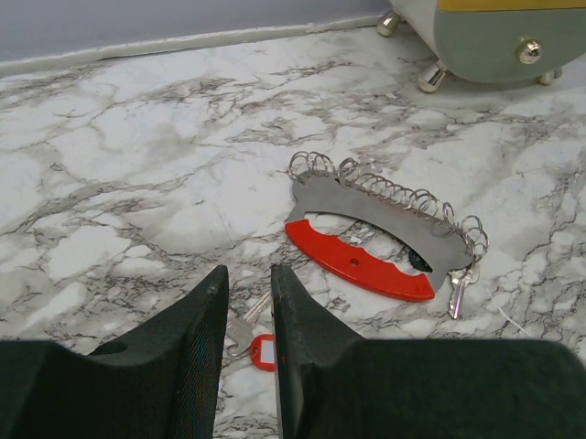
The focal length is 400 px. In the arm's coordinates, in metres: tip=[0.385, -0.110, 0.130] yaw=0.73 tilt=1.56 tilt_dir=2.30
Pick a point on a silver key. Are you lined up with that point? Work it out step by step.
Silver key: pixel (240, 328)
Spot straight below the gripper: (244, 377)
Error right in the image ~ -0.003 m
Error up in the image ~ 0.031 m
Image right, in the arm's axes = (cos(yaw), sin(yaw)) = (cos(0.73), sin(0.73)) = (0.745, 0.667)
Image up, in the arm's axes = (-sin(yaw), cos(yaw)) = (-0.667, 0.745)
Move = error right * image right + error up * image up = -0.003 * (0.745, 0.667) + 0.031 * (-0.667, 0.745) = (-0.023, 0.021) m
Target = tip + move = (0.385, -0.110) + (-0.023, 0.021) = (0.362, -0.089) m
Length of the move = sqrt((-0.023)**2 + 0.021**2) = 0.031 m
Lined up (within 0.02 m)? 0.031 >= 0.02, so no
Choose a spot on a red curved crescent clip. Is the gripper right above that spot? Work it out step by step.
Red curved crescent clip: pixel (341, 258)
Spot straight below the gripper: (244, 377)
Error right in the image ~ 0.070 m
Error up in the image ~ 0.084 m
Image right, in the arm's axes = (cos(yaw), sin(yaw)) = (cos(0.73), sin(0.73)) = (0.745, 0.667)
Image up, in the arm's axes = (-sin(yaw), cos(yaw)) = (-0.667, 0.745)
Move = error right * image right + error up * image up = 0.070 * (0.745, 0.667) + 0.084 * (-0.667, 0.745) = (-0.004, 0.109) m
Target = tip + move = (0.385, -0.110) + (-0.004, 0.109) = (0.381, -0.001) m
Length of the move = sqrt((-0.004)**2 + 0.109**2) = 0.109 m
Lined up (within 0.02 m)? 0.109 >= 0.02, so no
